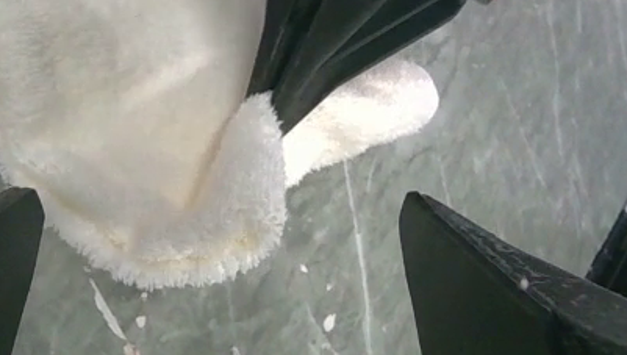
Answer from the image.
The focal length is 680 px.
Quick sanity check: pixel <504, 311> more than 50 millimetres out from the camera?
yes
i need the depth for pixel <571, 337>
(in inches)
It's roughly 3.1 inches from the lens.
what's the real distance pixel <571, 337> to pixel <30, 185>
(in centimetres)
Roughly 16.5 centimetres.
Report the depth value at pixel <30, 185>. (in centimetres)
Roughly 19.8 centimetres from the viewpoint.
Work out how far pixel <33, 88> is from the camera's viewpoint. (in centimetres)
About 19.2 centimetres from the camera.
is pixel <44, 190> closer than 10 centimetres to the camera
no
